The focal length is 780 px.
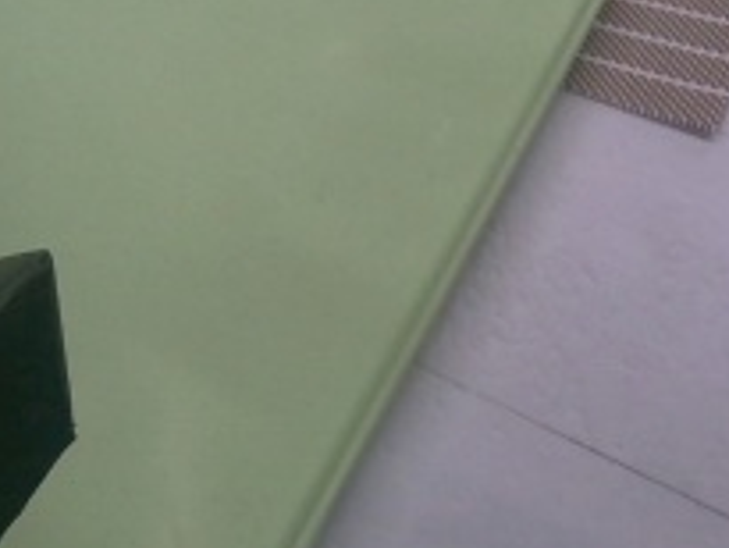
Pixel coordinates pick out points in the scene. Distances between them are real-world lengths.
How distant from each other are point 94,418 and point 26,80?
11.9 cm

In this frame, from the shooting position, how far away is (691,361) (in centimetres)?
17.7

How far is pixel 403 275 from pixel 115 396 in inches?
3.04

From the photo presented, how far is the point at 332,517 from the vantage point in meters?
0.17

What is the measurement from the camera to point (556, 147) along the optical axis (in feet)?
0.68

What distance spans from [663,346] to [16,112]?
200 mm

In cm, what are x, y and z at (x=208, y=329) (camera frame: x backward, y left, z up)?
(-19.7, 3.9, -1.4)

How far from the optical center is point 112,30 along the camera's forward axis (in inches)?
9.80

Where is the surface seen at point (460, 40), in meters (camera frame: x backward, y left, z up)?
(-0.222, -0.028, 0.068)

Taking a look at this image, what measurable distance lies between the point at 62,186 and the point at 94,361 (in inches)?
2.26

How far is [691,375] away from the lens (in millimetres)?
175

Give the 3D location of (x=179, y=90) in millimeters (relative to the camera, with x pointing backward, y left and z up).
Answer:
(-233, 56, 56)

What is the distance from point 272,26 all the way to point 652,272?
5.31 inches

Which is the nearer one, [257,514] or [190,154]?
[257,514]

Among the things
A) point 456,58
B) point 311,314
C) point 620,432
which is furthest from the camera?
point 456,58

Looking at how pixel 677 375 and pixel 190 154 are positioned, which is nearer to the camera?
pixel 677 375

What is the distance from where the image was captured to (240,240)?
0.21 m

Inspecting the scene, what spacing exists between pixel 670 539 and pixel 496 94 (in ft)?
0.39

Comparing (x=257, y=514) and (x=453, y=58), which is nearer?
(x=257, y=514)

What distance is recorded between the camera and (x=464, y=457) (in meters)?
0.17

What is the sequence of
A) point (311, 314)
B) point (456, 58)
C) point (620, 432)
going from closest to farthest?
point (620, 432)
point (311, 314)
point (456, 58)

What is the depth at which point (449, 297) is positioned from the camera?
0.630 ft

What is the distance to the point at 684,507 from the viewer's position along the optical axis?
16.4 cm
